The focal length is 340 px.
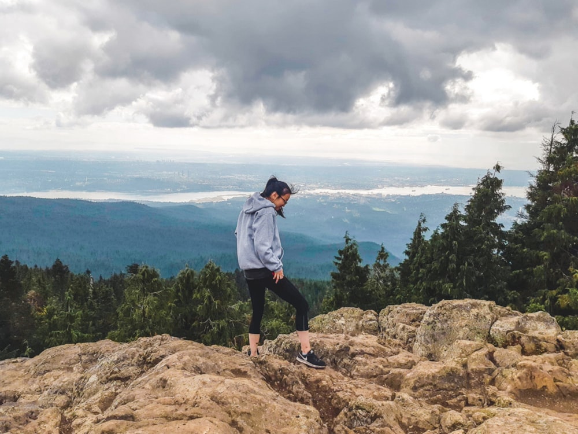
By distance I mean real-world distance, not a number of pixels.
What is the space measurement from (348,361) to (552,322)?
6498mm

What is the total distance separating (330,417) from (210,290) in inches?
954

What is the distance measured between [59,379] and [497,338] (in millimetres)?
11644

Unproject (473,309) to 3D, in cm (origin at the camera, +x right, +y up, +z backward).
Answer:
(592, -299, -1088)

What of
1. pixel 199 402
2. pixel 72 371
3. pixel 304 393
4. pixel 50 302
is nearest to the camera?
pixel 199 402

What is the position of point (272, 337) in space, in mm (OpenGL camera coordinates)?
(-1700, -12438, -34875)

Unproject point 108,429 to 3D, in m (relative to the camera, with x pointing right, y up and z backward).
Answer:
(-2.28, -2.68, -4.28)

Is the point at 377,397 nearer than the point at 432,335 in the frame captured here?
Yes

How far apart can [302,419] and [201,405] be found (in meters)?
1.51

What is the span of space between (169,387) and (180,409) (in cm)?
88

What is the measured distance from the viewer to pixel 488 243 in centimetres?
2686

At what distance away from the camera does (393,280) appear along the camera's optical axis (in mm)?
39000

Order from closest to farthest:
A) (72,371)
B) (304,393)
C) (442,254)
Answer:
(304,393) < (72,371) < (442,254)

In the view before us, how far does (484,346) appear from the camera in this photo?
8828 millimetres

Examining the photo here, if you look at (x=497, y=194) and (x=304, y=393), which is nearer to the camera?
(x=304, y=393)

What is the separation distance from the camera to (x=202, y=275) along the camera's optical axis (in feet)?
96.6

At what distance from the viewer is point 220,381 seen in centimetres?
566

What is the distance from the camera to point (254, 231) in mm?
6461

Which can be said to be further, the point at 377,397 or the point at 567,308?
the point at 567,308

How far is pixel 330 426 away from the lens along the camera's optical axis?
5.55 meters

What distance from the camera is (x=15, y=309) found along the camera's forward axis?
52.8 m

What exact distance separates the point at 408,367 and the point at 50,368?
10191 millimetres

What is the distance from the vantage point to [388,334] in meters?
12.1
